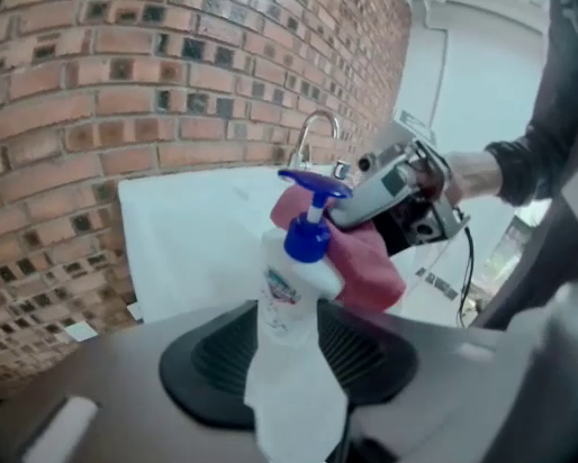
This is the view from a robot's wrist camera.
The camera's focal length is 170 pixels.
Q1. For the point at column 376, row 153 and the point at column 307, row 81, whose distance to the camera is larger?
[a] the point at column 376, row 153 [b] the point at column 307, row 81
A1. b

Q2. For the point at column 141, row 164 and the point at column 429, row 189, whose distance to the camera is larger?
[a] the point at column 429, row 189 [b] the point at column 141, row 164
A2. b

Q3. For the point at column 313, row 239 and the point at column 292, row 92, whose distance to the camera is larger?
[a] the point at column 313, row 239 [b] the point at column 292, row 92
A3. b

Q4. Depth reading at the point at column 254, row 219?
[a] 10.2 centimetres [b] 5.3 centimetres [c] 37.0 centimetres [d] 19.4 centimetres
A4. c

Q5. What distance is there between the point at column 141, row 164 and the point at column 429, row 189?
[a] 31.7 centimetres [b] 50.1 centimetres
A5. b

